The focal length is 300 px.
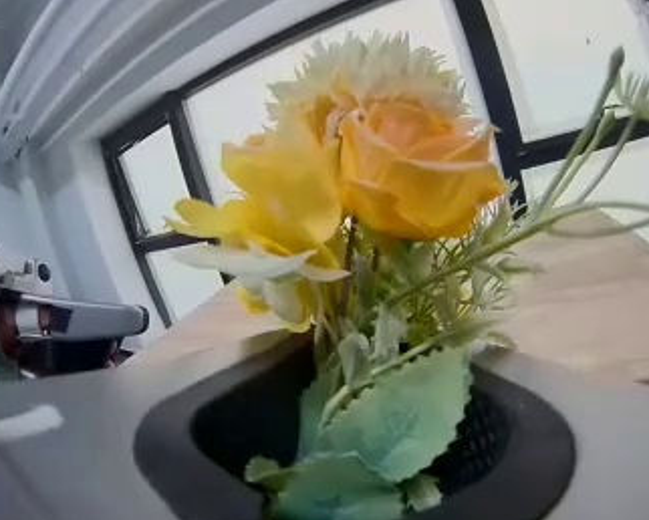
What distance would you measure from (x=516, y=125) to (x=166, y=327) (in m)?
2.792

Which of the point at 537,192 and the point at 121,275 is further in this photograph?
the point at 121,275

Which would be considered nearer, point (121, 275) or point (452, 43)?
point (452, 43)

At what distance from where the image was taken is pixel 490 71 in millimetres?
915

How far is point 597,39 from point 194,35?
180.8 centimetres

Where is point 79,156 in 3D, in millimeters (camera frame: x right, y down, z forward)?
(-1839, -650, 1869)

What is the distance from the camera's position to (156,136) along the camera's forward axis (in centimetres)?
183.3

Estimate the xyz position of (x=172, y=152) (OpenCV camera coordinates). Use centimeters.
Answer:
(-102.2, -66.2, 182.9)

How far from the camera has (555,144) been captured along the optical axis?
0.958 m

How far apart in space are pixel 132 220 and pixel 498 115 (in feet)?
8.382

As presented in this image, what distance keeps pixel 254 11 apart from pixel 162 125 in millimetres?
1104

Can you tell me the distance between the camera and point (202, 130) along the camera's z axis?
1.698 metres

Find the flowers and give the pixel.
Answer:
[359,168]

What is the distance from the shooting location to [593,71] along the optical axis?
795mm

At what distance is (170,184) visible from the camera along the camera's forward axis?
196.0 centimetres

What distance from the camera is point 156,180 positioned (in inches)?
79.23

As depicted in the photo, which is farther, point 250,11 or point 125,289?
point 125,289

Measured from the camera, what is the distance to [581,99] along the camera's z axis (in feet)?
2.856
